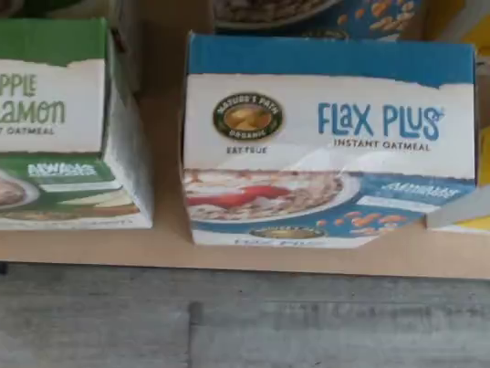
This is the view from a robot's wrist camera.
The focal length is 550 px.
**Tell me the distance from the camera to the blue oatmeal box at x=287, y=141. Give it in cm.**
22.9 cm

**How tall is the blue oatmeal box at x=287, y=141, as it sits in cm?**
20.7 cm

